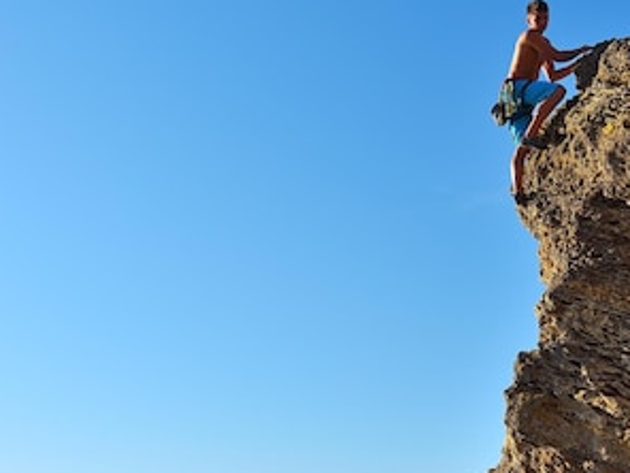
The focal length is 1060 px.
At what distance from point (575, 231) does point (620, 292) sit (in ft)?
3.99

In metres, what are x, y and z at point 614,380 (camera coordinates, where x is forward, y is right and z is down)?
(14.14, 4.02, 1.93)

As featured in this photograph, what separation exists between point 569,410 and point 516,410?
0.83m

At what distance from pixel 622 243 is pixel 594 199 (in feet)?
2.69

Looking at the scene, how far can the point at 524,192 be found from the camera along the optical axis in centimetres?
1695

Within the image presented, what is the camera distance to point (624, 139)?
1479 cm

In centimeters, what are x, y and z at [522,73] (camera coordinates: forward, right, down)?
(1679, 326, -254)

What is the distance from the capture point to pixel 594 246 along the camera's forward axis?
1495cm

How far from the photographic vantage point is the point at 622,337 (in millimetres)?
14246

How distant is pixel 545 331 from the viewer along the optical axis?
15.6 metres

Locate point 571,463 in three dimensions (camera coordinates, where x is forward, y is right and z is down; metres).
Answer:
(14.26, 3.49, 3.08)

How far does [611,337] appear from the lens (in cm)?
1437

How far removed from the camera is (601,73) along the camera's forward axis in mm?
15961

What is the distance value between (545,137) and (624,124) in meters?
1.87

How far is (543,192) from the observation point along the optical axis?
1644 centimetres

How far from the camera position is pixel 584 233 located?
49.6 feet
